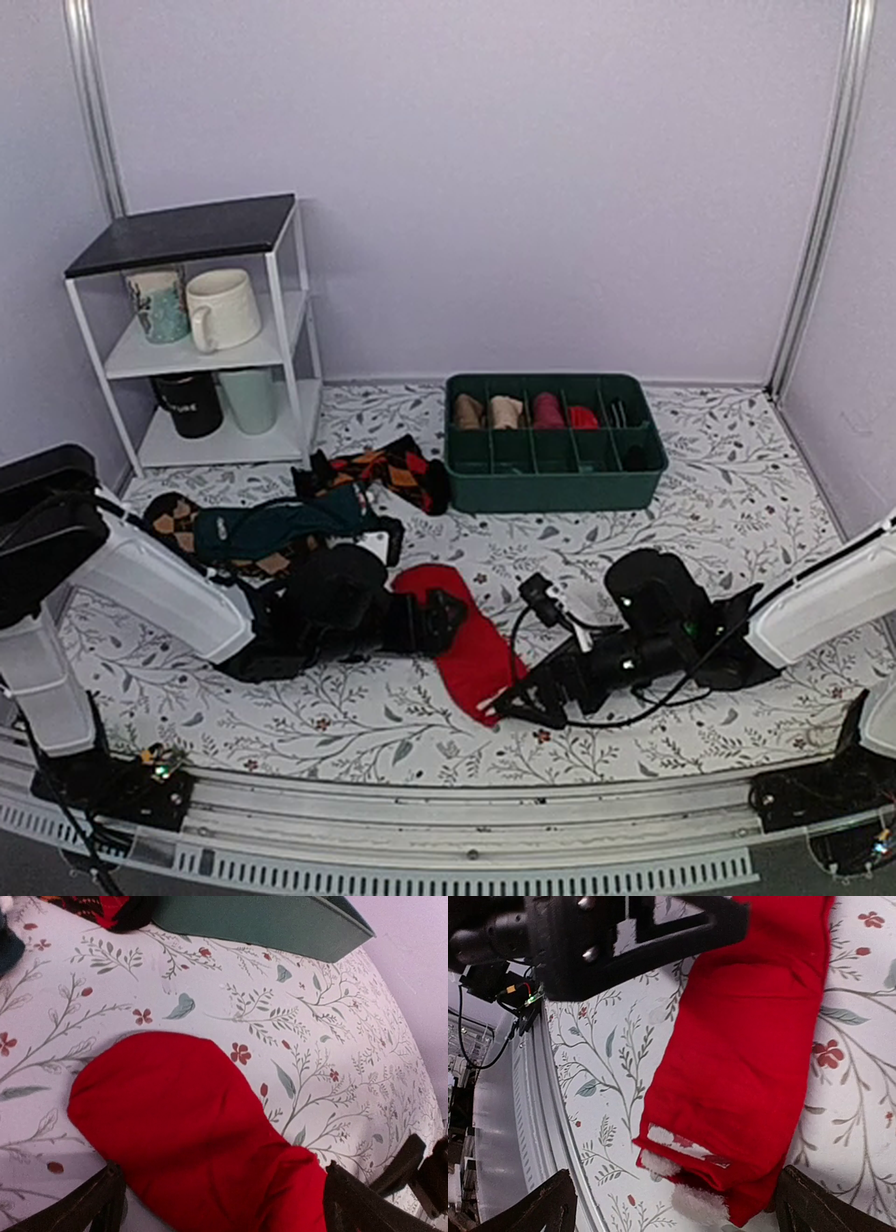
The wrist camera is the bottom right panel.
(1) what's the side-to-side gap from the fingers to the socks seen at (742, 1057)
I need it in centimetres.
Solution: Right 3.5cm.
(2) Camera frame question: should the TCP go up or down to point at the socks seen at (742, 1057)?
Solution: Up.
